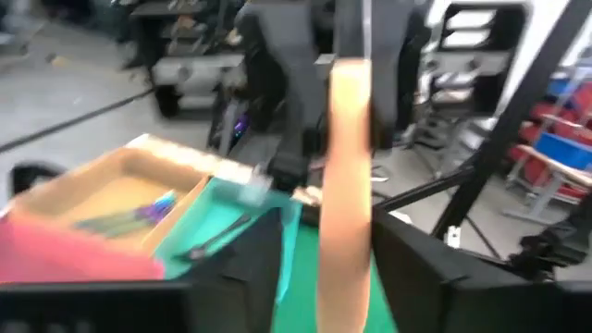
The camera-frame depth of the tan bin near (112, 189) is 0.6 m.
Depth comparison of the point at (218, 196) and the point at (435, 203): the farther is the point at (435, 203).
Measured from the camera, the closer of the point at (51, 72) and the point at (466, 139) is the point at (51, 72).
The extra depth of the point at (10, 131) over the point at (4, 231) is 1.7 m.
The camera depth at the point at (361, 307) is 0.1 m.
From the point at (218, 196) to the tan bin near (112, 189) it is 0.2 m.
